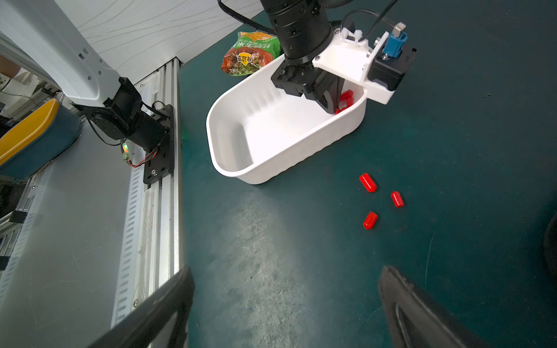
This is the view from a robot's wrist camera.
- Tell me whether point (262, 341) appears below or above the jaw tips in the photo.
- In the photo, point (262, 341) is below the jaw tips.
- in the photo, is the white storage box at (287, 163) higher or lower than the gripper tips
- The white storage box at (287, 163) is higher in the photo.
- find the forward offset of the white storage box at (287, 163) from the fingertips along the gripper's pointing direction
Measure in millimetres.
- That'd be 207 mm.
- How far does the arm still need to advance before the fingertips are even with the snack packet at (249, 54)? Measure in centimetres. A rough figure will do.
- Roughly 41 cm.
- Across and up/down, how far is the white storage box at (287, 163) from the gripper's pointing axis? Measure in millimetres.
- Go 5 mm right and 36 mm down.
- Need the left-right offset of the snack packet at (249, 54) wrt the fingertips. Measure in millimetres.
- Something like 73 mm left.
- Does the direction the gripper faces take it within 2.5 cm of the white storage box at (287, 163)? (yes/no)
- no
